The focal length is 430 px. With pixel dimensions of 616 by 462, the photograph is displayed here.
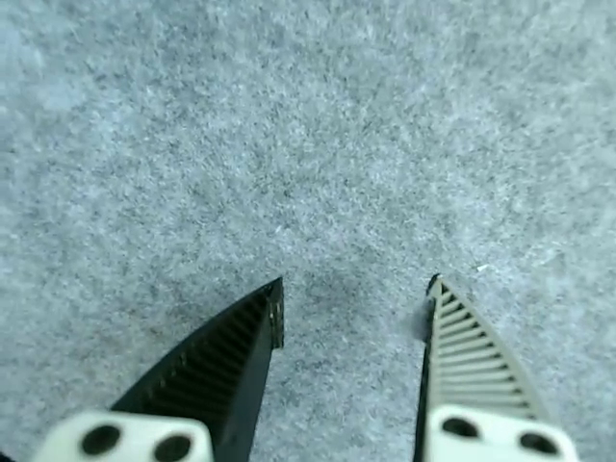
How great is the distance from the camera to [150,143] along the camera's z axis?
0.402 ft

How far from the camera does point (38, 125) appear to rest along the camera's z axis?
0.396ft

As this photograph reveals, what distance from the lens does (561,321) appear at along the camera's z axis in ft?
0.475

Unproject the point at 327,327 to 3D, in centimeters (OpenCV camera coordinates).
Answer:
(0.7, 3.3, 14.8)

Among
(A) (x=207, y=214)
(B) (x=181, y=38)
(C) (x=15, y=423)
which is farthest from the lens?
(C) (x=15, y=423)

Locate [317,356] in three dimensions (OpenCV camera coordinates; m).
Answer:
(0.003, 0.044, 0.153)

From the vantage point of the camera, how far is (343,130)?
0.120 metres

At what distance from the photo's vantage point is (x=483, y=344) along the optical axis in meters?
0.099

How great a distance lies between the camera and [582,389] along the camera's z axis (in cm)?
15.7

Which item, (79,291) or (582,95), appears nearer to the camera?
(582,95)

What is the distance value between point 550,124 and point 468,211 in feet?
0.103

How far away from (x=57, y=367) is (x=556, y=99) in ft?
0.596

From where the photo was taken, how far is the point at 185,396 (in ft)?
0.279

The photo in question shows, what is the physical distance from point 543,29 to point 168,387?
0.396 ft

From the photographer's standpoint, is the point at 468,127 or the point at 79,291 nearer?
the point at 468,127

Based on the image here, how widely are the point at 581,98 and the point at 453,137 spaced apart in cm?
3.4

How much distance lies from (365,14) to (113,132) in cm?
7.4

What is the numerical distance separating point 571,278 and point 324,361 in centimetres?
8.5

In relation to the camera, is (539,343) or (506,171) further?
(539,343)

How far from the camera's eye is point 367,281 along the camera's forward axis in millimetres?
140

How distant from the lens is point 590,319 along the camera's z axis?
144 millimetres

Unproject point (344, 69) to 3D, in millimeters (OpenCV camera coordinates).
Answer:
(10, -42, 114)

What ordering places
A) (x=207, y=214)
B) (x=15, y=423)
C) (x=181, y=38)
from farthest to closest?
(x=15, y=423)
(x=207, y=214)
(x=181, y=38)
